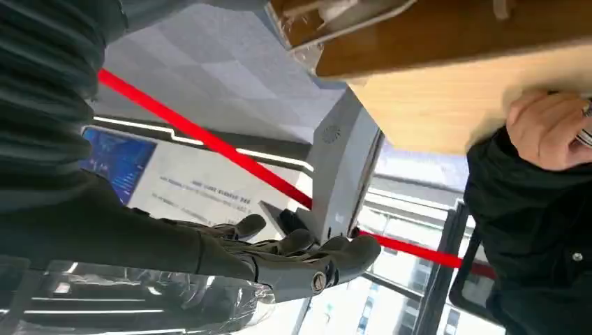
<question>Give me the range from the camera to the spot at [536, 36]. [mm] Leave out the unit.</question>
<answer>107</answer>
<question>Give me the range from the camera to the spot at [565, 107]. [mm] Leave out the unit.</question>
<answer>290</answer>
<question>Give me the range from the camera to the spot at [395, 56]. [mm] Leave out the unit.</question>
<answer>146</answer>
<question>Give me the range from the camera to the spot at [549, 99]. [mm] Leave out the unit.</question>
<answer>305</answer>
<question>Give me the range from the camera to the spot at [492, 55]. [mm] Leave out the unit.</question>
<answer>116</answer>
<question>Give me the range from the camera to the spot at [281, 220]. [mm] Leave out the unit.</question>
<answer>1223</answer>
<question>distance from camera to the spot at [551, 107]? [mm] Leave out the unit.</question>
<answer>299</answer>
